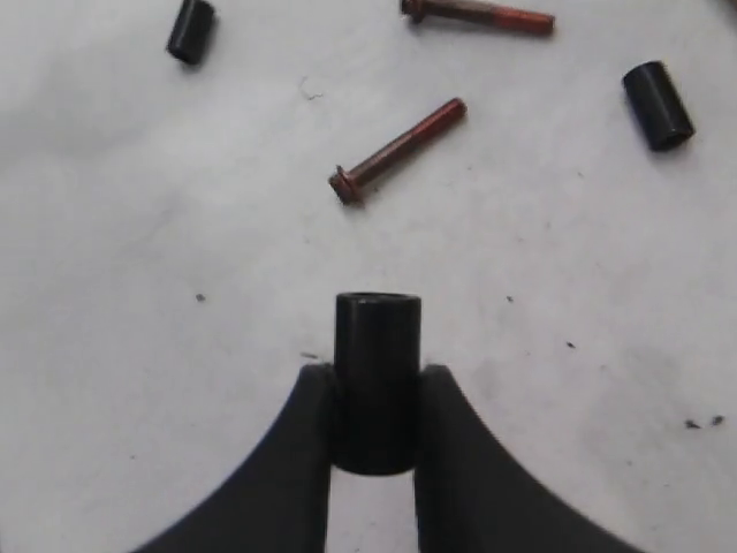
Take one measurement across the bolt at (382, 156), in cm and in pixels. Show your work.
Actual size ≈ 7.0 cm
Edges: (338, 193), (453, 99)
Size in pixels = sqrt((453 - 338)^2 + (193 - 99)^2) = 149 px
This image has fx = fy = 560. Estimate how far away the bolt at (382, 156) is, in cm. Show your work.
Depth = focal length * actual size / size in pixels = 560 * 7.0 / 149 = 26.3 cm
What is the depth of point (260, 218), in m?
0.285
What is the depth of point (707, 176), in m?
0.235
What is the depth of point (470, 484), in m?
0.076
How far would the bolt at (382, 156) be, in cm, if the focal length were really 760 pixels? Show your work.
Depth = focal length * actual size / size in pixels = 760 * 7.0 / 149 = 35.7 cm
